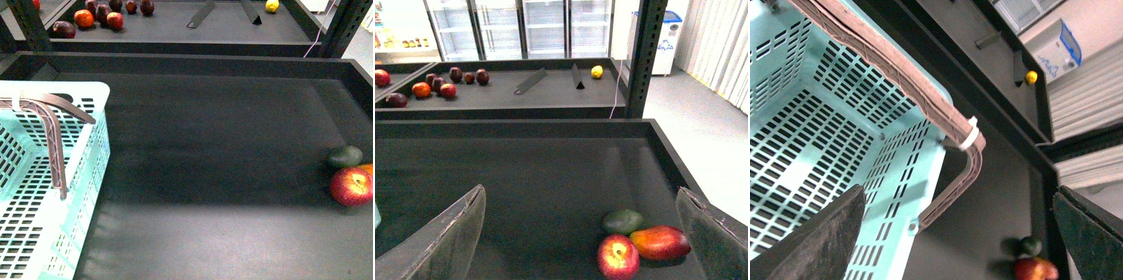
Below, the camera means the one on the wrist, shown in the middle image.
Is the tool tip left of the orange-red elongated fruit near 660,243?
yes
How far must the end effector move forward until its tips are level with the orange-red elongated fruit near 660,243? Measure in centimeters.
22.2
